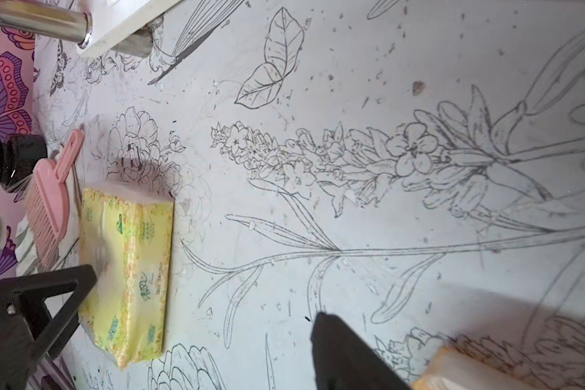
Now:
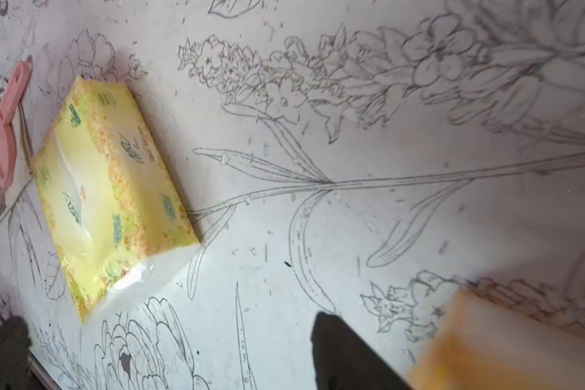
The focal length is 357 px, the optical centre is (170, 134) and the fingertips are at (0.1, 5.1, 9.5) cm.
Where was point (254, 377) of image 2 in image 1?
out of view
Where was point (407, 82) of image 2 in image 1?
[391, 172]
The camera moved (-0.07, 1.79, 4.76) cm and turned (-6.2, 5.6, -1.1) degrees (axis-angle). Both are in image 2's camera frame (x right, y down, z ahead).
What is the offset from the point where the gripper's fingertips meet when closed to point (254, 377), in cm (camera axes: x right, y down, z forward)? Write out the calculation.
Match in image 1: out of view, so can't triangulate
Depth by eye ≈ 18.2 cm
Right of the camera ≈ 4.3 cm
Down from the camera ≈ 11.6 cm
Offset = (right, down, depth) − fingertips = (4.3, 11.6, 18.2) − (0.1, 5.1, 9.5) = (4.2, 6.5, 8.7) cm
Between the fingers? no
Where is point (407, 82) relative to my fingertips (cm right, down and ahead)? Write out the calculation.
Match in image 1: (391, 172)
Lens distortion: small
Without the rotation = (391, 172) rotated by (6.2, -5.6, 1.1) degrees = (344, 136)
Disparity in x = 344 − 407 = -63 px
Pixels from centre = 344 − 170 = 174 px
Depth = (focal length × move right − pixels from centre × move ahead) ÷ disparity = (357 × (-0.07) − 174 × 4.76) ÷ (-63) = (-24.99 − 828.24) ÷ (-63) = -853.23 ÷ (-63) = 13.5 cm
Right of the camera ≈ 9.0 cm
Down from the camera ≈ -1.8 cm
Offset = (right, down, depth) − fingertips = (9.0, -1.8, 13.5) − (0.1, 5.1, 9.5) = (8.9, -6.9, 4.0) cm
Between the fingers? no
